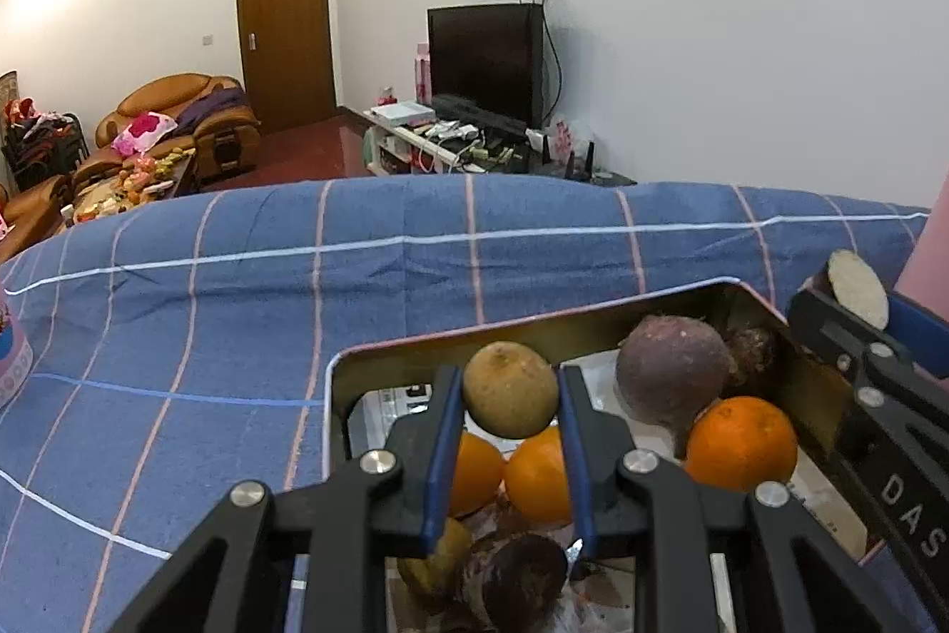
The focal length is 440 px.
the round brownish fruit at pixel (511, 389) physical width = 0.024 m
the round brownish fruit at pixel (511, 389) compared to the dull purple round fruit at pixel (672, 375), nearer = the round brownish fruit
